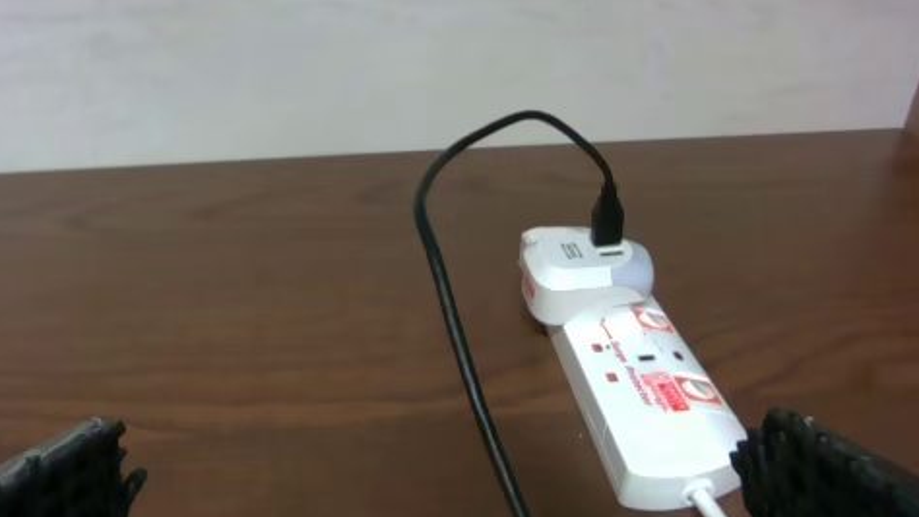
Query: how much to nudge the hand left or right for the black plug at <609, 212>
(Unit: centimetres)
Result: 10 right
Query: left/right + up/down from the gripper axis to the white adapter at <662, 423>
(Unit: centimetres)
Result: 11 right; 12 down
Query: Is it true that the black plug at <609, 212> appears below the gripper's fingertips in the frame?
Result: no
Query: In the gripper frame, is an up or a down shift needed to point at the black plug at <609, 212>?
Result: down
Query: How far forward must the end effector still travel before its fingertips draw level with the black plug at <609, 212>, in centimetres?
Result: 25
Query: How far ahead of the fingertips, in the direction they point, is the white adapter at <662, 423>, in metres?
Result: 0.15
